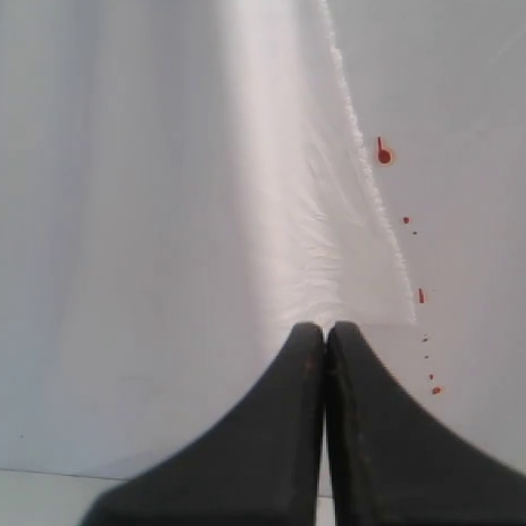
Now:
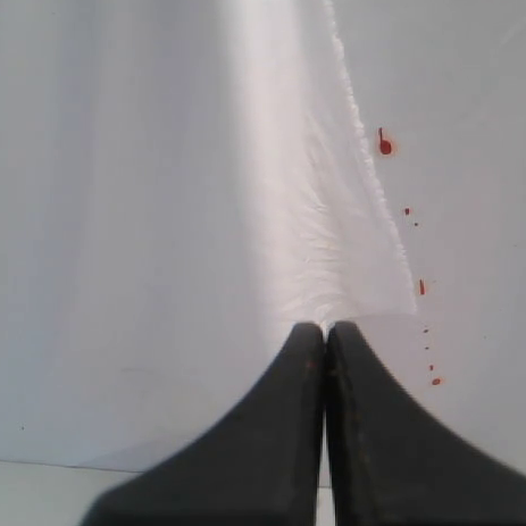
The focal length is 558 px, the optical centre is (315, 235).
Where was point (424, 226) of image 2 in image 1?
[422, 235]
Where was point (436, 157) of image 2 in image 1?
[435, 166]
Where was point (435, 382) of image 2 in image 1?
[435, 391]
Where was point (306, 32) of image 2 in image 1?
[305, 42]
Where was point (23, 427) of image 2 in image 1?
[21, 435]
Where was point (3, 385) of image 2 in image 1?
[2, 393]
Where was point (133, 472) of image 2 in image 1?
[131, 480]
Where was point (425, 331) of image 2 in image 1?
[424, 339]
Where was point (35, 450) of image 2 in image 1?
[34, 458]
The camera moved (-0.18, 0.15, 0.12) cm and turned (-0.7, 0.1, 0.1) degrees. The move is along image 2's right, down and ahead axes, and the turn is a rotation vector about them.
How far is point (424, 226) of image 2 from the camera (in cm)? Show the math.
Match in image 1: (422, 235)
Lens distortion: small
Corrected for the turn = (422, 235) rotated by (0.7, -0.1, -0.1) degrees = (421, 228)
Shift in x = 421 - 424 = -3 px, too small to triangulate
Estimated depth ≈ 50.2 cm
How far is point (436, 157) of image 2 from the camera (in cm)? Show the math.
Match in image 1: (435, 166)
Lens distortion: small
Corrected for the turn = (435, 166) rotated by (0.7, -0.1, -0.1) degrees = (434, 159)
Shift in x = 434 - 436 = -2 px, too small to triangulate
Estimated depth ≈ 47.5 cm
